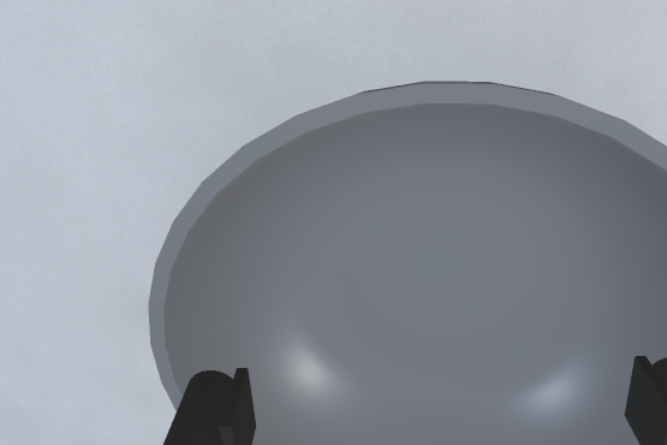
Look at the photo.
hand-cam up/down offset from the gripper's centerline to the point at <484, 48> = Up 54 millimetres.
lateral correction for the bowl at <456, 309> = Right 8 millimetres.
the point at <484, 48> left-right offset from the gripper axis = Right 10 millimetres.
